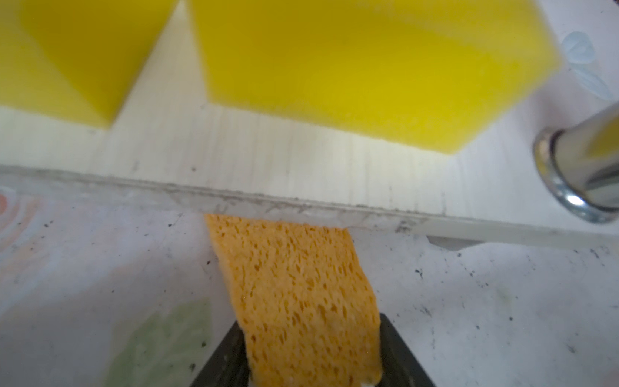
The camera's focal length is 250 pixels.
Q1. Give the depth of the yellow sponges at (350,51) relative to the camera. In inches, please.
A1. Somewhere near 1.9 inches.

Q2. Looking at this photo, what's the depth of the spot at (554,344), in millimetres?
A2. 125 millimetres, roughly.

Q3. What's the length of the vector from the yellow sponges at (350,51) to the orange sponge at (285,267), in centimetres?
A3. 6.1 centimetres or so.

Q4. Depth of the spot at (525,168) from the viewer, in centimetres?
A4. Roughly 7.5 centimetres.

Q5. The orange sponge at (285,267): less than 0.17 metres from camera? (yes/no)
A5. yes

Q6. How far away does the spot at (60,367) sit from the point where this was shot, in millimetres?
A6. Roughly 91 millimetres.

